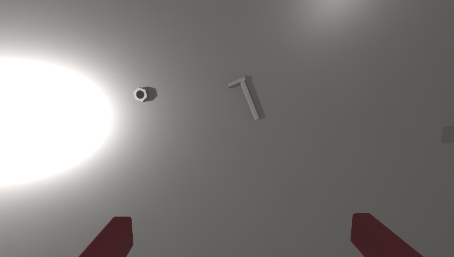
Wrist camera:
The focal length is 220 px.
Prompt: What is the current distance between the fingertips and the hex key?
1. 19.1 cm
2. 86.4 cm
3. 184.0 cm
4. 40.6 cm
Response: 1.

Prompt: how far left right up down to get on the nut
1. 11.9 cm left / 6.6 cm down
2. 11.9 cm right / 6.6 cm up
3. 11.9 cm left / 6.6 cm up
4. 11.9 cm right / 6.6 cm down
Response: 3.

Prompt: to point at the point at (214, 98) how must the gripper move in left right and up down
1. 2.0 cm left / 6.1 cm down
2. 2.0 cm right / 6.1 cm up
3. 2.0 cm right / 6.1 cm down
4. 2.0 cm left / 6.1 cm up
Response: 4.

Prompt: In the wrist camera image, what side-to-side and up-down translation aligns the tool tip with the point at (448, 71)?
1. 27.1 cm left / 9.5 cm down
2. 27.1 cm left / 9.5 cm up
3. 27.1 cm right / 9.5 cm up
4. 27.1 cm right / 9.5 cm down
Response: 3.

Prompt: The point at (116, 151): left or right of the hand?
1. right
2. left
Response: 2.

